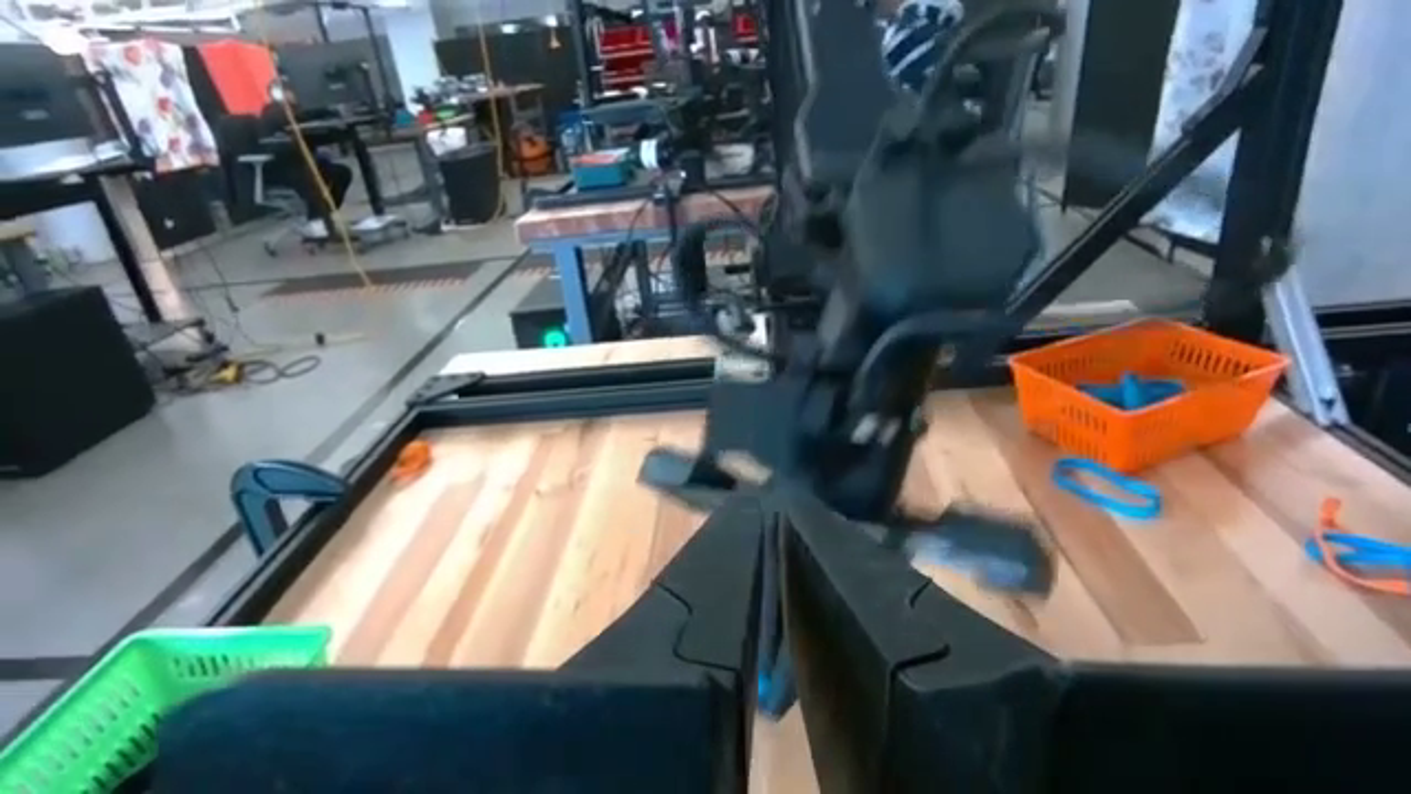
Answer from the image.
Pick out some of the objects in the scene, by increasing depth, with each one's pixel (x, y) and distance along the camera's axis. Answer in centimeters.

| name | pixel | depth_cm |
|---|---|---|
| green plastic basket | [100, 733] | 33.4 |
| blue strap | [1350, 550] | 38.8 |
| orange object | [1328, 521] | 40.8 |
| blue strap | [1145, 503] | 45.1 |
| orange plastic basket | [1229, 382] | 47.3 |
| wooden workbench | [519, 545] | 49.3 |
| orange object | [413, 459] | 61.0 |
| wooden workbench | [563, 234] | 165.4 |
| black box | [539, 320] | 214.5 |
| black box | [71, 380] | 280.6 |
| black box | [175, 208] | 417.6 |
| orange object | [241, 71] | 419.6 |
| black office chair | [239, 144] | 427.7 |
| computer monitor | [318, 76] | 460.7 |
| orange object | [534, 155] | 517.0 |

